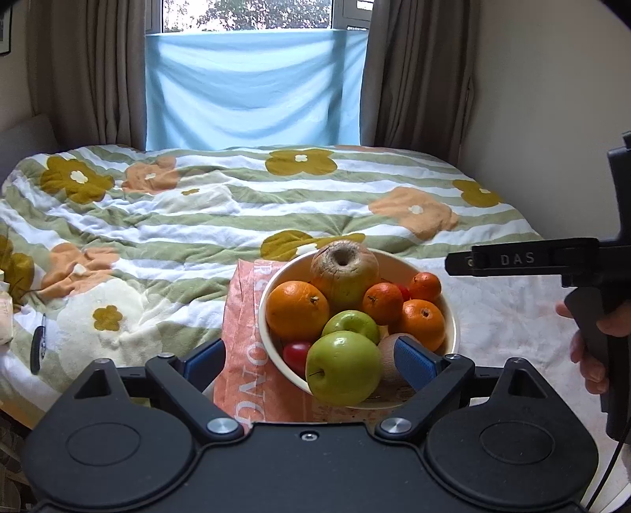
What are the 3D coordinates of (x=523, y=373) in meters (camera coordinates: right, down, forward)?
(0.076, 0.035, 0.080)

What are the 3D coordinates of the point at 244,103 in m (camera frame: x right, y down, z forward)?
(-0.324, -0.859, 1.269)

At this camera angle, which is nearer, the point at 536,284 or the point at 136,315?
the point at 536,284

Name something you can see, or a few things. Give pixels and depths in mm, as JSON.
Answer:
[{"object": "large green apple", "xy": [343, 373], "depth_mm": 184}, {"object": "fruit bowl", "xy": [450, 316], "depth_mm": 279}]

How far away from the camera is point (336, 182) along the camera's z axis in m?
0.95

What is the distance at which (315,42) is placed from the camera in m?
1.11

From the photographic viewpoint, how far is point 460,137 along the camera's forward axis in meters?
1.29

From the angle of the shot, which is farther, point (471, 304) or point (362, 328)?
point (471, 304)

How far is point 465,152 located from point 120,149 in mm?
1734

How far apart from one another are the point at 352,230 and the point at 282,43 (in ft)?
3.54

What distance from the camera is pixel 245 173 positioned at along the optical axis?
95.6 cm

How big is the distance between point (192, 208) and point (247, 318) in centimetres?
64.8

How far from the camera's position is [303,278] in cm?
32.7

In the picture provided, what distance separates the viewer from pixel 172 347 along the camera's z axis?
1.577ft

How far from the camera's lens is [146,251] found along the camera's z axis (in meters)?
0.69

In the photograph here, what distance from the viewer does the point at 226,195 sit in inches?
33.64

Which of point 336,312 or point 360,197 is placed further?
point 360,197

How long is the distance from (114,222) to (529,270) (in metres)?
0.97
